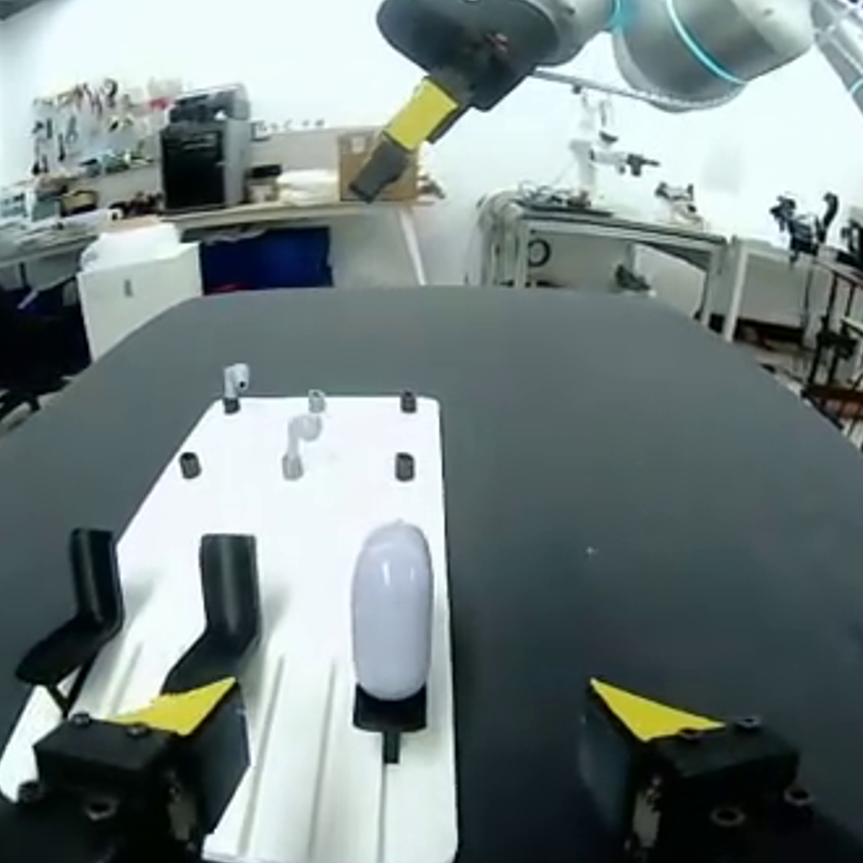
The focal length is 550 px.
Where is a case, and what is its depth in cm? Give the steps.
Position in the image: (388, 605)
Edge pixels: (351, 617), (432, 617)
Apparent span = 432 - 351 = 81 px
True span ≈ 2.2 cm
Depth = focal length × true span / apparent span = 550 × 2.2 / 81 = 14.9 cm
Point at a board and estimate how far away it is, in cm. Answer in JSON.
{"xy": [307, 613], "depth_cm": 21.0}
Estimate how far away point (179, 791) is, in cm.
7.2
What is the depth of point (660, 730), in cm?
8.1
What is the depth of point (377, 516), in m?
0.263
